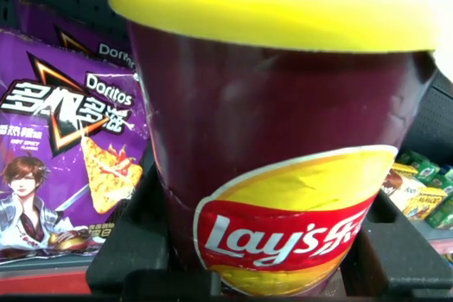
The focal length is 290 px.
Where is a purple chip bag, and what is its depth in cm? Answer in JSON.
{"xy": [55, 157], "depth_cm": 26.8}
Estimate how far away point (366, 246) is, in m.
0.079
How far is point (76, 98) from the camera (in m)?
0.281
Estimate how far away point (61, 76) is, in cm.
27.6
